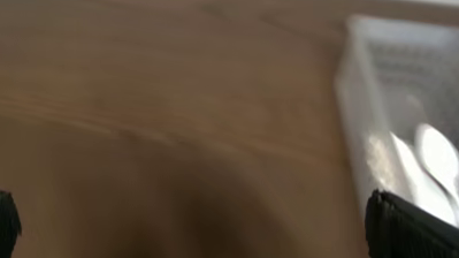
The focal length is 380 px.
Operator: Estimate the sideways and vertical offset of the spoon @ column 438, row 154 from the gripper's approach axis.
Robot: Right: 249 mm; down: 155 mm.
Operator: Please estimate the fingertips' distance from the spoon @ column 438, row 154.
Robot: 370 mm.
